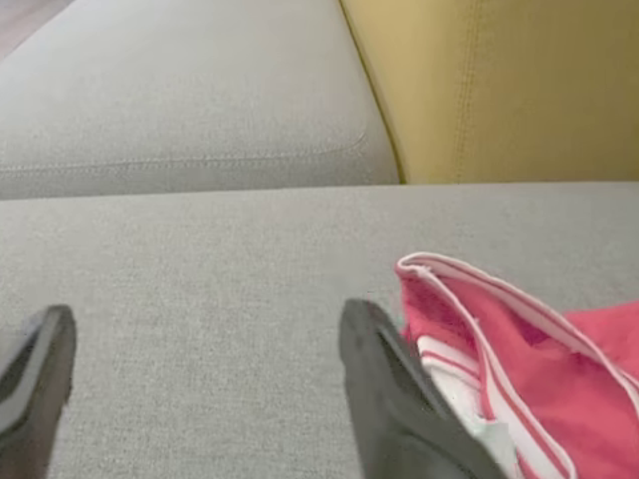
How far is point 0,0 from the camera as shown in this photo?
329.8 cm

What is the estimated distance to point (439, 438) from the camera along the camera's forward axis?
0.265 ft

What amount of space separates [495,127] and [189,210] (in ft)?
0.94

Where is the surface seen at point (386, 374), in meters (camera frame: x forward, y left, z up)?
(0.091, -0.009, -0.018)

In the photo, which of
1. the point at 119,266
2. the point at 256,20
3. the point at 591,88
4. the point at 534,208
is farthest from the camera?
the point at 256,20

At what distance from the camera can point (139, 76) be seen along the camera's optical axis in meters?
0.77

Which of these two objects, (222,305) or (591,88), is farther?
(591,88)

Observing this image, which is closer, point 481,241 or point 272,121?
point 481,241

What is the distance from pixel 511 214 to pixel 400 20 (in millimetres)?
361

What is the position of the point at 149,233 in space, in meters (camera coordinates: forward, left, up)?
(0.427, 0.113, 0.004)

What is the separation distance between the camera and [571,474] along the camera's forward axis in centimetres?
21.6

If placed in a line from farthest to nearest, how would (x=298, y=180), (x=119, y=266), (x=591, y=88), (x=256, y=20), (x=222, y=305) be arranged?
(x=256, y=20)
(x=298, y=180)
(x=591, y=88)
(x=119, y=266)
(x=222, y=305)

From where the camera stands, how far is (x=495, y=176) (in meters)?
0.62

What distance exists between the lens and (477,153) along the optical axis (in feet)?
2.02

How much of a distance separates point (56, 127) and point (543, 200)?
482 mm

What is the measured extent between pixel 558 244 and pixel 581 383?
159 millimetres

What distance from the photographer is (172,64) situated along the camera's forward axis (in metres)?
0.80

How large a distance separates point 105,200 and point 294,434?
297 mm

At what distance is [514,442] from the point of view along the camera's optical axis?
0.23m

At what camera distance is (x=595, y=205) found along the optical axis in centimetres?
47.4

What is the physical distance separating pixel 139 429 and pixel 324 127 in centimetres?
46.8

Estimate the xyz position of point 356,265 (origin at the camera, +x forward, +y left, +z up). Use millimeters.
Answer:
(390, -20, -15)

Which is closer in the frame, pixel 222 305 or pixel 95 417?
pixel 95 417
